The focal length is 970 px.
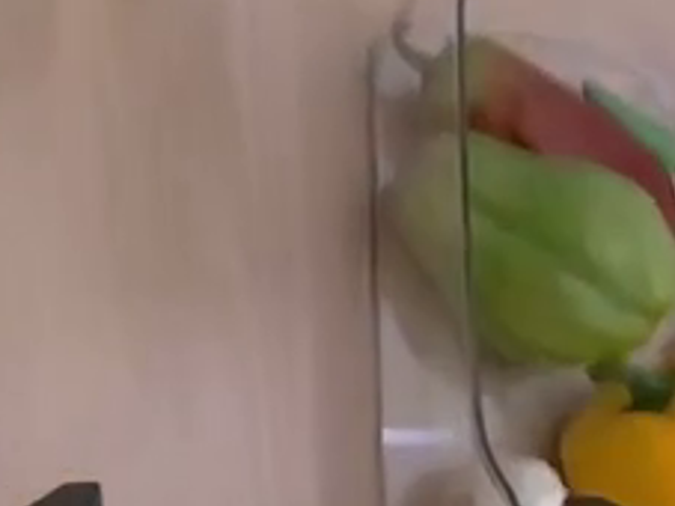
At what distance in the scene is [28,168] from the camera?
0.329 metres

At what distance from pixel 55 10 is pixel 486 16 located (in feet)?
0.588

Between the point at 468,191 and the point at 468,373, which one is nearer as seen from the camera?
the point at 468,191

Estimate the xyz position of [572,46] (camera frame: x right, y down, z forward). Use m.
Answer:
(0.099, -0.087, 0.436)

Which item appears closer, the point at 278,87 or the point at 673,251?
the point at 673,251

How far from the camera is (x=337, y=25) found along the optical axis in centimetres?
39.4

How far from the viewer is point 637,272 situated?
0.329m

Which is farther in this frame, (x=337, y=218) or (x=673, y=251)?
(x=337, y=218)

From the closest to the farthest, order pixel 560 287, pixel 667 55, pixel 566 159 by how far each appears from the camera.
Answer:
1. pixel 560 287
2. pixel 566 159
3. pixel 667 55

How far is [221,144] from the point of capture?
1.179 feet

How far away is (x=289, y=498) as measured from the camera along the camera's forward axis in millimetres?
330

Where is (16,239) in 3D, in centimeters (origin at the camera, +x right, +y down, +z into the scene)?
(-10.9, -0.5, 32.0)

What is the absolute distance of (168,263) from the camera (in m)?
0.338

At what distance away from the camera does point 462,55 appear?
0.371 m

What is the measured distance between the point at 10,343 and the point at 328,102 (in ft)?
0.504

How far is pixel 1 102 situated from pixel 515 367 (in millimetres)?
213

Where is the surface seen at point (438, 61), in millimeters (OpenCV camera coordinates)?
(37, -71, 377)

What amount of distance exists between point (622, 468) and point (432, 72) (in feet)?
0.525

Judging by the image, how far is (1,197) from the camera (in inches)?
12.67

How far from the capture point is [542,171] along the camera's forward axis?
342 mm

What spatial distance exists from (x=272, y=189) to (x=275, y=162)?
11 mm

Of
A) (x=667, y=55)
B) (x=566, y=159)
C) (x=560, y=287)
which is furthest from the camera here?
(x=667, y=55)

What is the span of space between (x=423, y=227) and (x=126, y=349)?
114 mm
